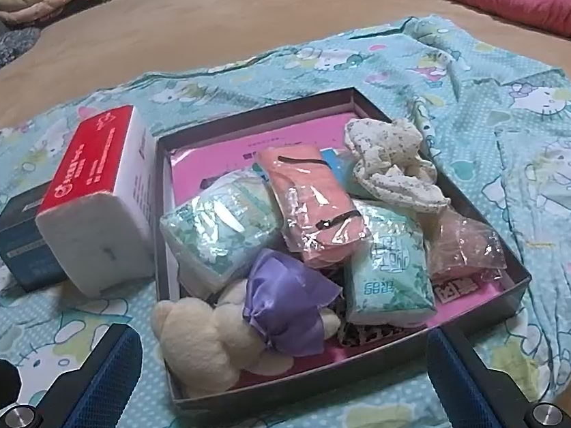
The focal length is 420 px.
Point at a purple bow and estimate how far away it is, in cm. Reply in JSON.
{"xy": [289, 301], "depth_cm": 21.4}
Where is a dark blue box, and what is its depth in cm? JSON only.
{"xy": [23, 243], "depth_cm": 32.2}
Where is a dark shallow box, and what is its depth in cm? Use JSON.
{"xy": [514, 277], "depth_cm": 24.4}
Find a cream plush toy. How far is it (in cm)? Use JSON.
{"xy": [200, 349], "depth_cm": 21.3}
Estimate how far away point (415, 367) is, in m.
0.23
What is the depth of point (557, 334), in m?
0.23
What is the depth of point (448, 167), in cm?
35.8
